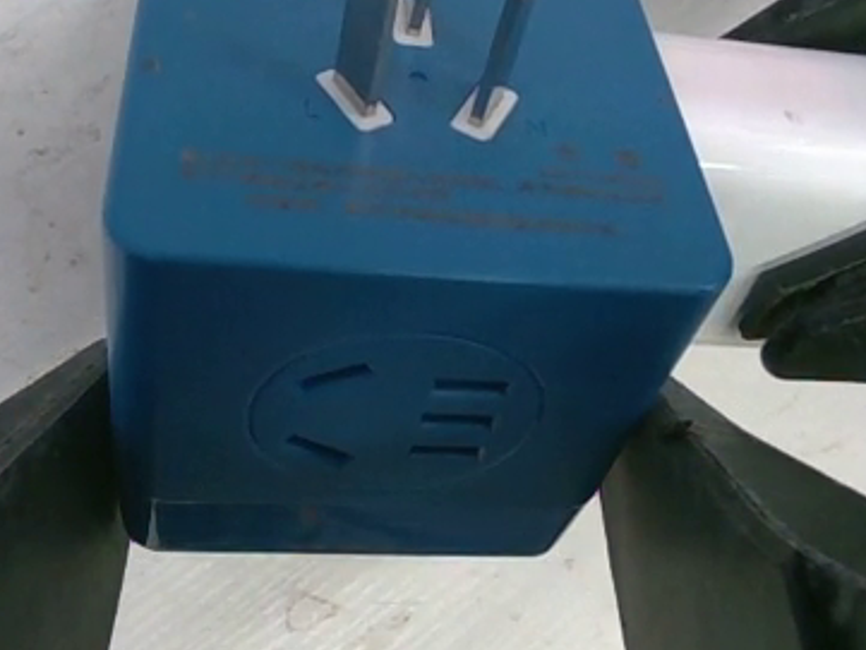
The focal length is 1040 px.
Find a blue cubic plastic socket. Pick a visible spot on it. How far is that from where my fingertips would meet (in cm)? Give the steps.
Where the fingertips would meet: pixel (371, 363), depth ~ 14.9 cm
Blue cubic plastic socket: pixel (404, 260), depth ~ 9.3 cm
Ahead = object depth - fingertip depth = 9.3 - 14.9 = -5.6 cm
Right of the fingertips ~ 0.5 cm
Down from the fingertips ~ -1.6 cm
Total distance = sqrt(ahead**2 + right**2 + down**2) = sqrt((-5.6)**2 + 0.5**2 + (-1.6)**2) = 5.8 cm
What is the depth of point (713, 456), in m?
0.10
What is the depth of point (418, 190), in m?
0.10
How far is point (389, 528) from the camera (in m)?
0.13
